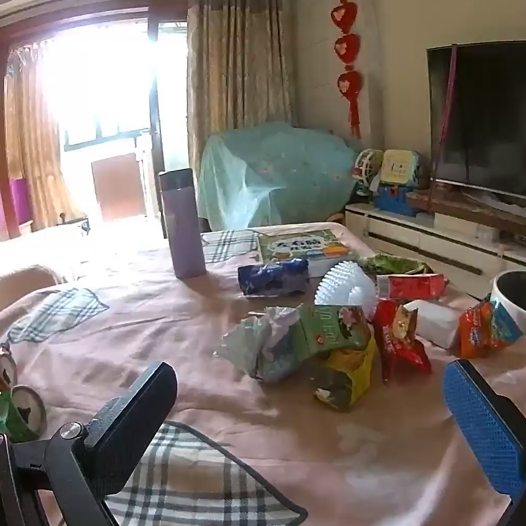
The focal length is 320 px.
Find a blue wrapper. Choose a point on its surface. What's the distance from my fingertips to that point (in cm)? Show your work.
Where the fingertips would meet: pixel (306, 354), depth ≈ 13.1 cm
Blue wrapper: pixel (272, 278), depth ≈ 45.0 cm
Ahead = object depth - fingertip depth = 45.0 - 13.1 = 31.9 cm
Right of the fingertips ≈ -4.9 cm
Down from the fingertips ≈ -2.2 cm
Total distance = √(ahead² + right² + down²) = √(31.9² + (-4.9)² + (-2.2)²) = 32.3 cm
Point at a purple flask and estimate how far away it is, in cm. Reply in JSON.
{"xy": [176, 184], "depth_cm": 51.3}
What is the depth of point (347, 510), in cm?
17.5
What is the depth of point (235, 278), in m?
0.547
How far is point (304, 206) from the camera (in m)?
1.808
